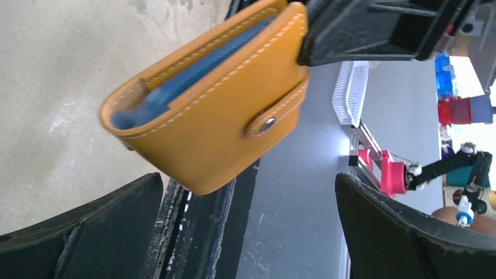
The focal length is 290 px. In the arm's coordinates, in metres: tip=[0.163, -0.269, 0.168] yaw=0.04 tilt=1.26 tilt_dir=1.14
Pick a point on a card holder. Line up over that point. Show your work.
Card holder: pixel (204, 110)
Going straight down, the gripper lands at: (91, 178)
Error right in the picture ≈ -0.054 m (as if seen from straight overhead; perspective puts the point's pixel right of the landing spot)
Error up in the picture ≈ 0.022 m
Picture right, in the arm's axes = (cos(yaw), sin(yaw)) = (cos(0.04), sin(0.04)) = (0.999, 0.040)
Picture up, in the arm's axes = (-sin(yaw), cos(yaw)) = (-0.040, 0.999)
Move = error right × picture right + error up × picture up = -0.054 × (0.999, 0.040) + 0.022 × (-0.040, 0.999) = (-0.055, 0.020) m
New position = tip + move = (0.163, -0.269) + (-0.055, 0.020) = (0.108, -0.249) m
Length of the move = √((-0.055)² + 0.020²) = 0.059 m
Lined up before the move (within 0.02 m)? 0.059 ≥ 0.02, so no
